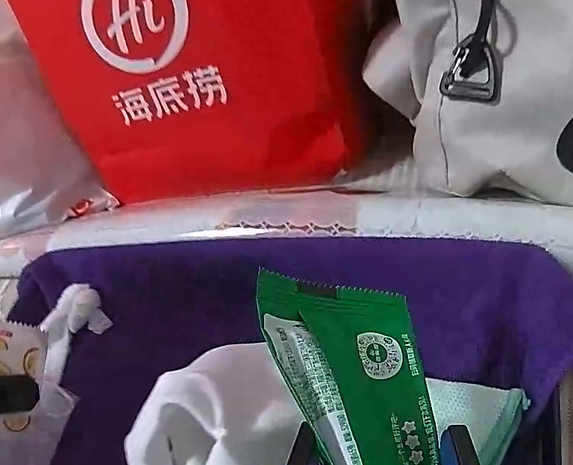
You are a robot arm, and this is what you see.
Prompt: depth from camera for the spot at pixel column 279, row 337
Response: 10.9 cm.

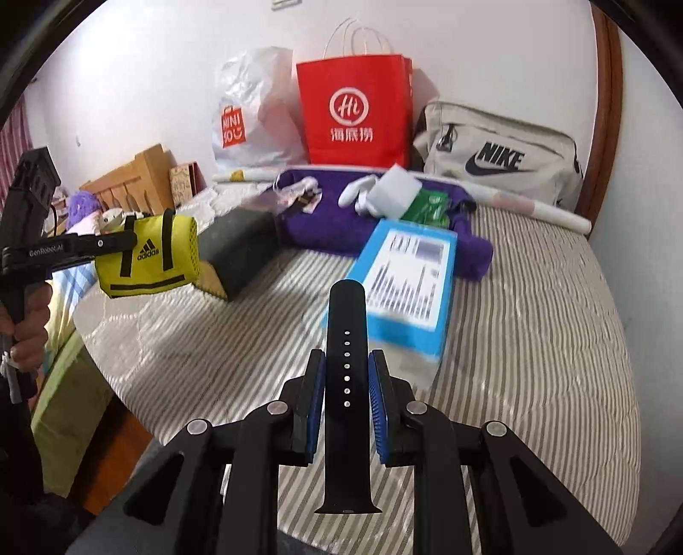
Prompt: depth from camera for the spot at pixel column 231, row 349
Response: 24.5 cm.

